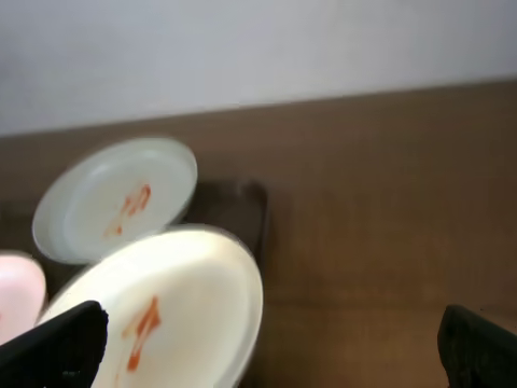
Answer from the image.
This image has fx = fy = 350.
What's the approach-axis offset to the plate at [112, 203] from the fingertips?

11.4 in

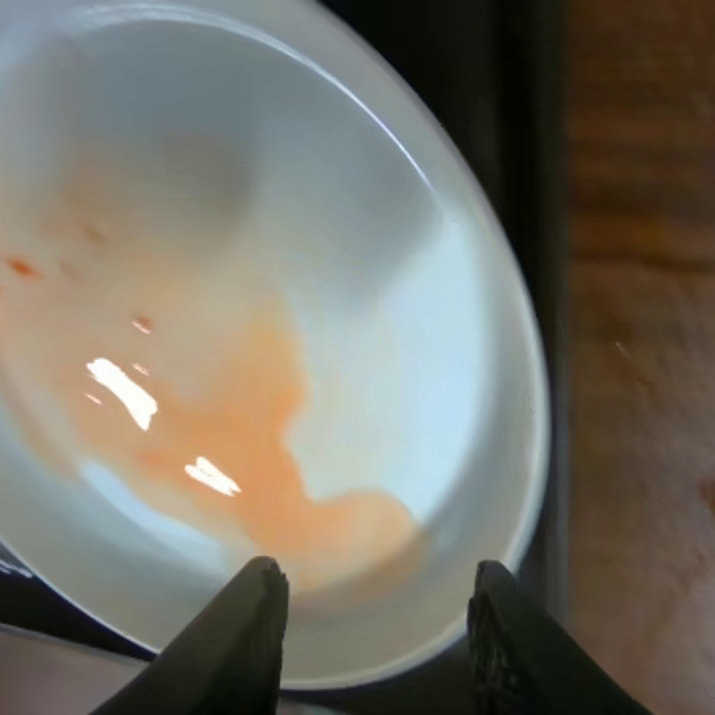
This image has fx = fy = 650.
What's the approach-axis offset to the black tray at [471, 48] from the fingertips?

2.4 in

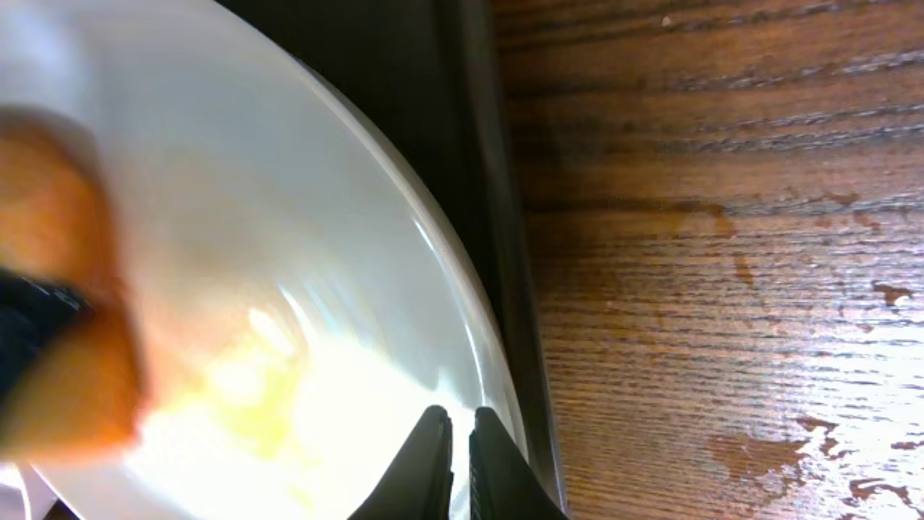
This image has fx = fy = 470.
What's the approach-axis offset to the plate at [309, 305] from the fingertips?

1.0 in

